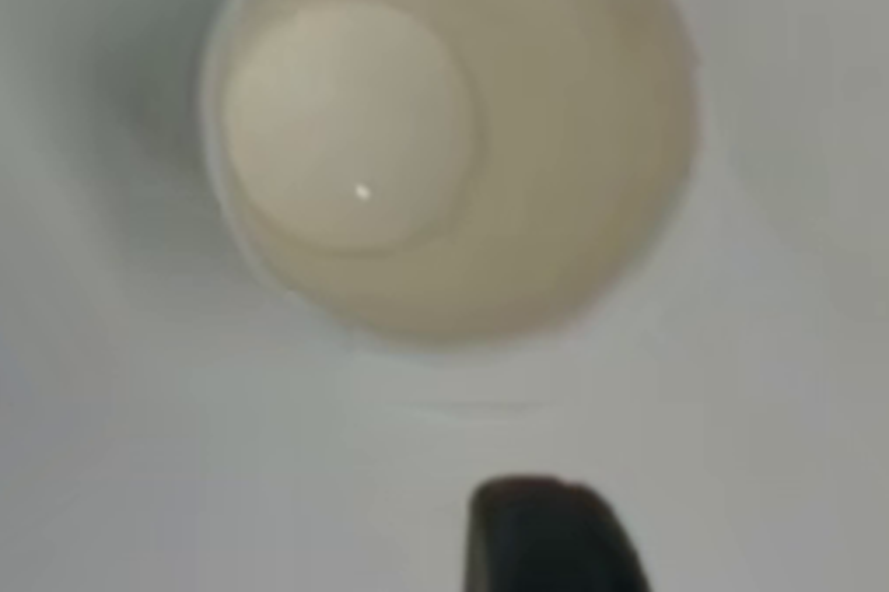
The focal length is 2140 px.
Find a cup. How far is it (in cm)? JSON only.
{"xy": [453, 106], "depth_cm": 49.6}
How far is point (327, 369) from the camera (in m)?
0.493
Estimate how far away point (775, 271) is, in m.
0.502
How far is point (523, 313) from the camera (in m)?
0.494
